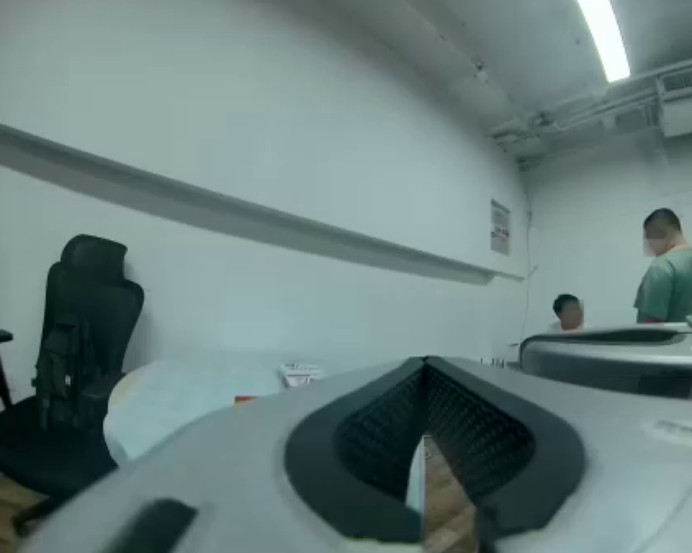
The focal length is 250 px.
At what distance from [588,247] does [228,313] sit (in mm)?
3265

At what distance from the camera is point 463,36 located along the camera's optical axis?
1.25 metres

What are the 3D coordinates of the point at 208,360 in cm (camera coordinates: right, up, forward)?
(-61.7, -37.7, 108.1)

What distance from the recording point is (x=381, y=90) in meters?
1.51

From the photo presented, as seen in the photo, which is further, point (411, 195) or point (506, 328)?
point (506, 328)

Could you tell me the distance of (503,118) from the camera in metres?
1.92

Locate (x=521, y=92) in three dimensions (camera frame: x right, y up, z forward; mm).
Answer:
(1620, 1800, 1584)

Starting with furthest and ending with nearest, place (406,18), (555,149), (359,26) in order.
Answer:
1. (555,149)
2. (359,26)
3. (406,18)

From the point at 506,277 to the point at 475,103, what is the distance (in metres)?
1.91

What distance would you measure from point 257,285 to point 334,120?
3.499 feet

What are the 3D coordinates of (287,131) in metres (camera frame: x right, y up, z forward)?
(-0.357, 0.775, 1.243)

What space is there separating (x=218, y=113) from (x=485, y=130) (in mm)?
2559

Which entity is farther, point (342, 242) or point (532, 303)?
point (532, 303)

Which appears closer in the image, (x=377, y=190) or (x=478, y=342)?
(x=377, y=190)

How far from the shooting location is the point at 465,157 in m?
1.96

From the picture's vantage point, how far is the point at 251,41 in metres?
1.08

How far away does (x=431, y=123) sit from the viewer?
5.723ft

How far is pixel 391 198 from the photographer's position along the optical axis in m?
1.57

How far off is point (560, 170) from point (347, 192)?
2.84m

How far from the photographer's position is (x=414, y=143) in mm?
1664

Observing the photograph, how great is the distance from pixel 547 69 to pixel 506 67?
396 mm

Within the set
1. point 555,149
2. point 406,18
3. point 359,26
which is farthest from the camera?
point 555,149

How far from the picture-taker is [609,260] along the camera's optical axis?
5.352 ft
